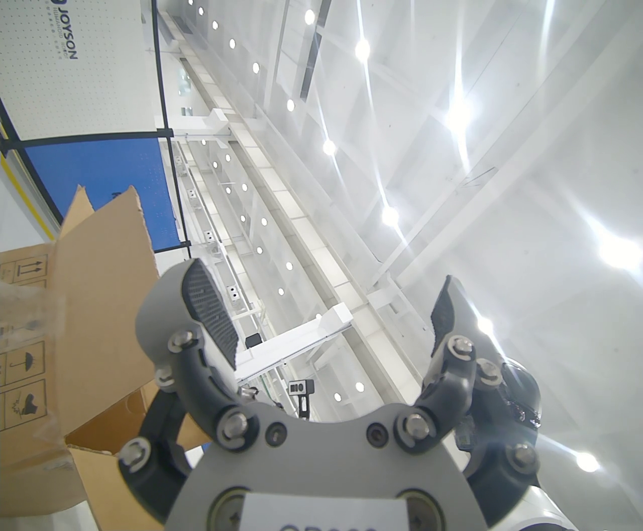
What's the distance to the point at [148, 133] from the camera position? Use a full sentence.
In this image, the depth of the point at [148, 133] is roughly 1.82 m.
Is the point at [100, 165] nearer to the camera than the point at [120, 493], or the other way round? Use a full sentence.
Looking at the point at [120, 493] and the point at [100, 165], what sits nearer the lens is the point at [120, 493].
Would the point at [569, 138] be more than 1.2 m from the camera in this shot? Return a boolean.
true
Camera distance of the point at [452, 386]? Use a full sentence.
From where the picture was taken, the point at [452, 386] is about 0.07 m away.
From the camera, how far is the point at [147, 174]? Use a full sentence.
The point at [147, 174] lies at roughly 2.05 m from the camera.
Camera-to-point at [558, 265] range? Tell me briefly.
The depth of the point at [558, 265] is 2.15 m.
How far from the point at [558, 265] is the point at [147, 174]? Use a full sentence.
Going straight from the point at [147, 174] to the point at [558, 265] covers 3.85 m.
